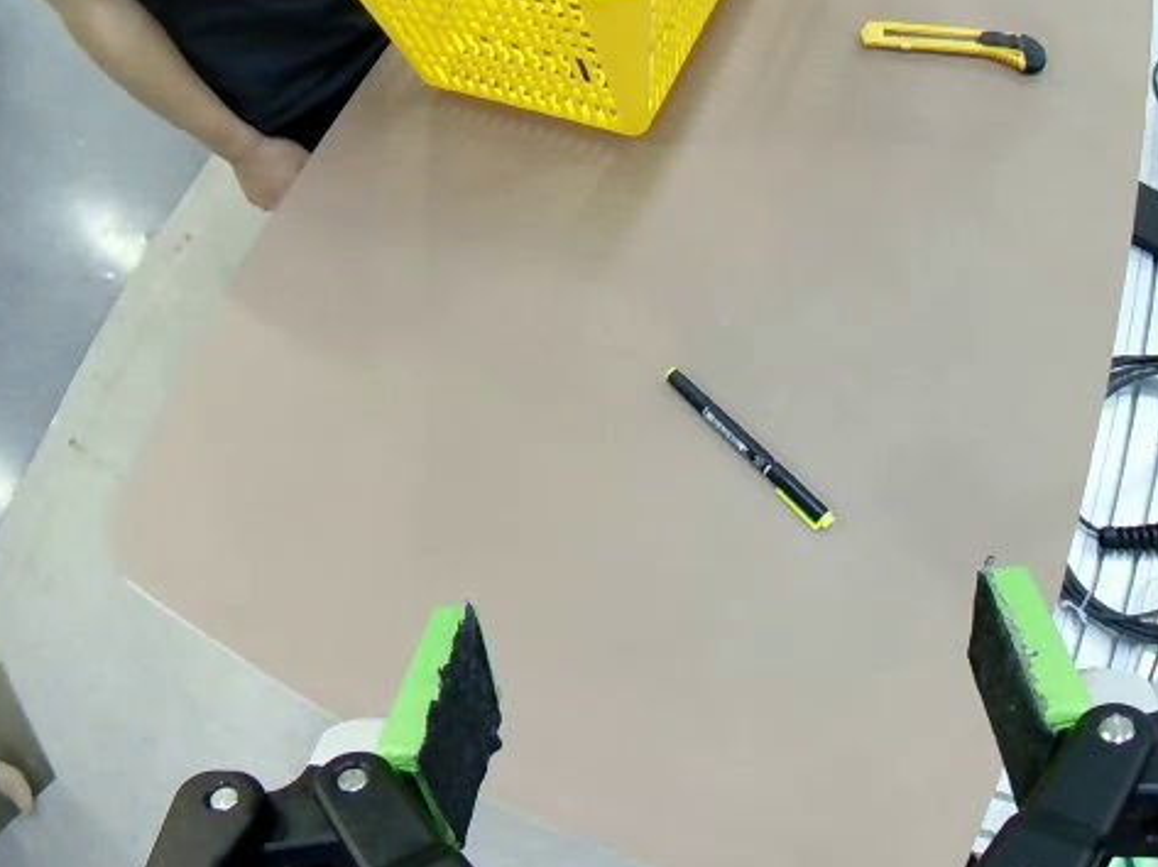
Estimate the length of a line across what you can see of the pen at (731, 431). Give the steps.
True size ~ 13.2 cm
Opposite edges: (670, 370), (825, 526)
Size in the image = sqrt((825 - 670)**2 + (526 - 370)**2) = 220 px
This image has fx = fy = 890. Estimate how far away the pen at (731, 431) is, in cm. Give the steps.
Distance = focal length * true size / size in the image = 890 * 13.2 / 220 = 53.4 cm
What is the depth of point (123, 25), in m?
0.657
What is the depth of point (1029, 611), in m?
0.120
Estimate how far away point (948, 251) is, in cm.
56.6
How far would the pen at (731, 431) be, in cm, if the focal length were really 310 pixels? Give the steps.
Distance = focal length * true size / size in the image = 310 * 13.2 / 220 = 18.6 cm
